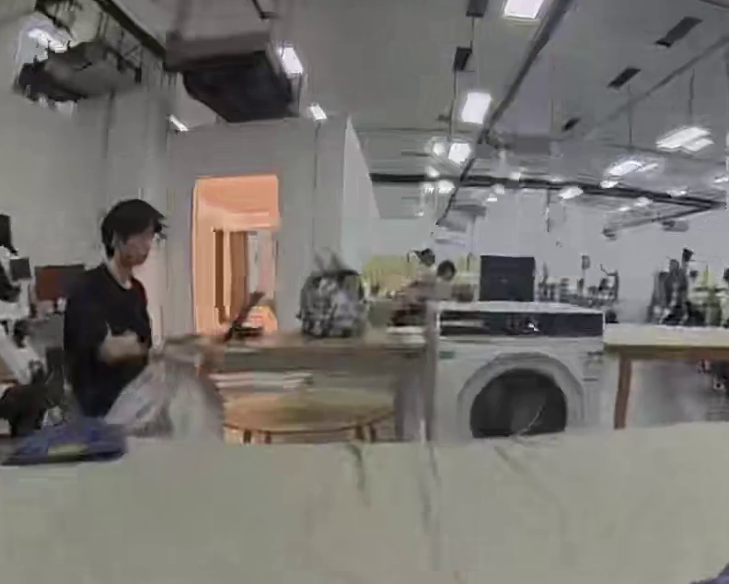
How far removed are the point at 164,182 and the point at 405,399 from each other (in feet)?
18.77

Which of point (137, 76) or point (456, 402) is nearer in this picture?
point (456, 402)

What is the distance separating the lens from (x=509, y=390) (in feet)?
5.58

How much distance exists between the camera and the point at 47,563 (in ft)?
1.94

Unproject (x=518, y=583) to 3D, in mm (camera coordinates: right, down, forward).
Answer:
(176, 349, 542)

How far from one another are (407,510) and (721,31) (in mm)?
8673

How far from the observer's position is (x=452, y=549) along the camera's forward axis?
2.109 ft

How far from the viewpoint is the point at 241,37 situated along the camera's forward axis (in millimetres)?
5210

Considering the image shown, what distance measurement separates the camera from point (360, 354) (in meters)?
1.78

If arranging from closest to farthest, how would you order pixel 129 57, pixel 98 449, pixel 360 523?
1. pixel 360 523
2. pixel 98 449
3. pixel 129 57

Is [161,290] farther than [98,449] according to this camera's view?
Yes

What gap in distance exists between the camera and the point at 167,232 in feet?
22.20

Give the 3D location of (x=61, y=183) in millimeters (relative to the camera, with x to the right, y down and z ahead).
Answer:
(-3538, -1362, 5542)

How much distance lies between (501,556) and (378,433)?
1313 mm

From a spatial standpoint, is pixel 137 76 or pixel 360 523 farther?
pixel 137 76

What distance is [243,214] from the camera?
7165 mm

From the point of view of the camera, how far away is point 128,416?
1.78 meters

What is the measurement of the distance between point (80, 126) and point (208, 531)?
6.55 meters

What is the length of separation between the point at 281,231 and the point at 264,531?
242.46 inches

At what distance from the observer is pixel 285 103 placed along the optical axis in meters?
6.44

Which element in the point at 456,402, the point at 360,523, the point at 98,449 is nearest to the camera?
the point at 360,523

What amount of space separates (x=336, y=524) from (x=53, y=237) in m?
5.90

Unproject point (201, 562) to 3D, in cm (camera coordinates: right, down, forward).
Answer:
(-23.4, 34.1, 62.1)
